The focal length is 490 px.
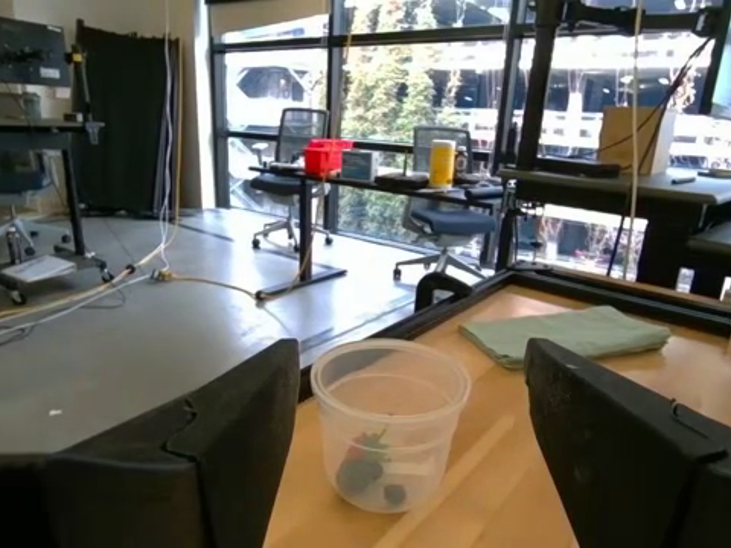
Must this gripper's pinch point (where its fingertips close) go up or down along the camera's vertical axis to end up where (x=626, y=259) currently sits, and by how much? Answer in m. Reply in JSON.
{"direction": "up", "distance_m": 0.050}

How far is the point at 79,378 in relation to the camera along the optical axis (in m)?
2.024

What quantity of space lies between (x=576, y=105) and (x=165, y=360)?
2680 mm

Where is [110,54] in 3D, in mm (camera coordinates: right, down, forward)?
(-2217, -1911, 4280)

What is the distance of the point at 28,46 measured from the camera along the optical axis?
8.478 feet

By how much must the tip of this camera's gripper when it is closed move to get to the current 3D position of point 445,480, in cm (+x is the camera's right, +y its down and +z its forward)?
(4.8, 13.2, 25.1)

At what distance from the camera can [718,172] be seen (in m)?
1.283

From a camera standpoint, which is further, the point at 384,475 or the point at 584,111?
the point at 584,111

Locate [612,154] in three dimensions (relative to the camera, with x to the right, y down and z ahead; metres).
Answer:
(0.575, -0.278, 1.136)

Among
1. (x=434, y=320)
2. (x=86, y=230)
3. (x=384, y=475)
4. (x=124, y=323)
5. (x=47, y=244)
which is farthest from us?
(x=86, y=230)

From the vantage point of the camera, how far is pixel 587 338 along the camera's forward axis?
592 millimetres

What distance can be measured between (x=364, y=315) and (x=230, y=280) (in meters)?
0.967

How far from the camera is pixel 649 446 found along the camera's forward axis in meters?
0.064

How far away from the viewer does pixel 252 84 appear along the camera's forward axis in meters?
4.475

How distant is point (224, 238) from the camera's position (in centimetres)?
415.3

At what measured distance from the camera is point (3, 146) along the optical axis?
2.652m

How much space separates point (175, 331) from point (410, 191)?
1367 mm

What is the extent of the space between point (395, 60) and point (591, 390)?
3908 millimetres

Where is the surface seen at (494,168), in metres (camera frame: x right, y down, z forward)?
(0.903, -0.743, 3.456)

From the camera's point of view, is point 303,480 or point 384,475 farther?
point 303,480

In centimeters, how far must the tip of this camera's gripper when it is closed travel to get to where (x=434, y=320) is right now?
53.9

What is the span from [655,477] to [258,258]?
371.0 centimetres

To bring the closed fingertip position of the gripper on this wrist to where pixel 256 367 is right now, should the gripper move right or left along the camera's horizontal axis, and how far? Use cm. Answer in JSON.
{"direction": "left", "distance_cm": 3.1}

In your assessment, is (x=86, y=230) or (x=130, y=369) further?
(x=86, y=230)

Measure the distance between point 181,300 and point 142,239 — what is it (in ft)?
4.706

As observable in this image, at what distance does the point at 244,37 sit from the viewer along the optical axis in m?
4.390

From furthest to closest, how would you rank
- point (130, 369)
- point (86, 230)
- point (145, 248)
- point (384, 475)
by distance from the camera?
point (86, 230) > point (145, 248) > point (130, 369) > point (384, 475)
